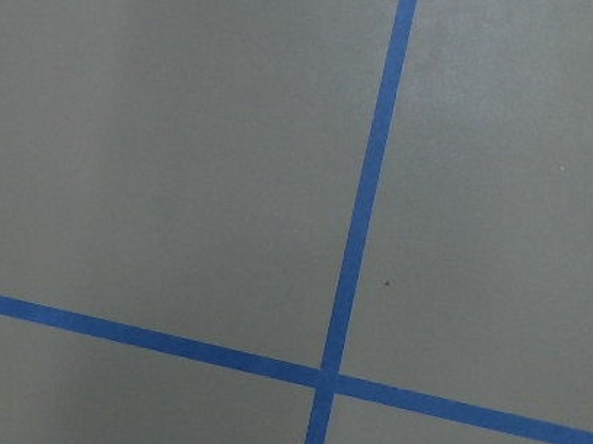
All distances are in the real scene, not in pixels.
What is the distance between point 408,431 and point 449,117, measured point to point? Approximately 173 mm
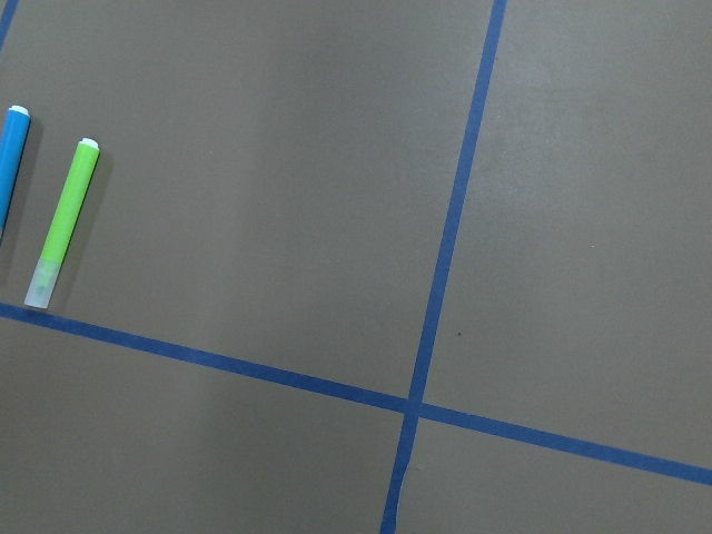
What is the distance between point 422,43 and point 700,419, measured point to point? Approximately 339 mm
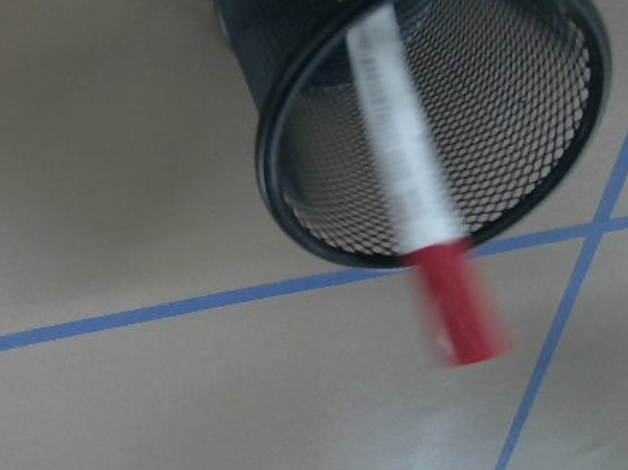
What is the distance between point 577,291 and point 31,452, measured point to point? Approximately 345 mm
